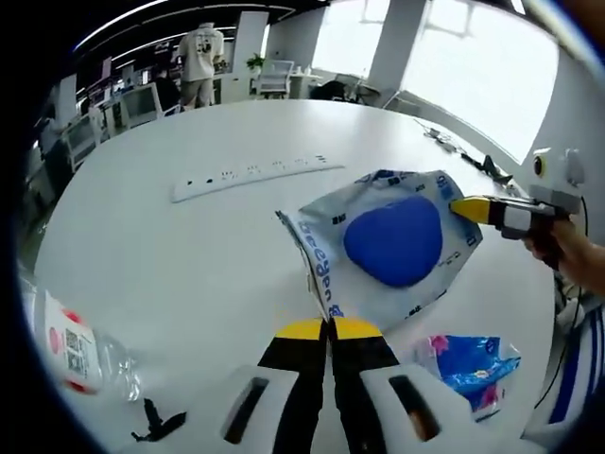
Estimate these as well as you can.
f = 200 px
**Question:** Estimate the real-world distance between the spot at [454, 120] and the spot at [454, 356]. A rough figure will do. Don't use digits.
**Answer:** Two thousand three hundred forty-five millimetres

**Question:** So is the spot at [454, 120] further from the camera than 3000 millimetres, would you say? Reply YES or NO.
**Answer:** NO

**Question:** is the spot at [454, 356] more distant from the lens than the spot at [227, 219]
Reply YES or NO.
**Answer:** NO

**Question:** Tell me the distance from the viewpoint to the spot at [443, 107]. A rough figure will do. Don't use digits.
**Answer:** One thousand six hundred thirty-eight millimetres

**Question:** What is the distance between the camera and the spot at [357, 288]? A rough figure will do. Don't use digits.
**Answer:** One hundred forty-six millimetres

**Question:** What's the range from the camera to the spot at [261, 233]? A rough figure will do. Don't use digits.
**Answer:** Two hundred twelve millimetres

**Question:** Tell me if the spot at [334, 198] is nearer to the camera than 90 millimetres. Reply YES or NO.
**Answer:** NO

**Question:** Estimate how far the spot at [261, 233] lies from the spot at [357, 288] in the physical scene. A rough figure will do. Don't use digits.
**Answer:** One hundred twenty-two millimetres

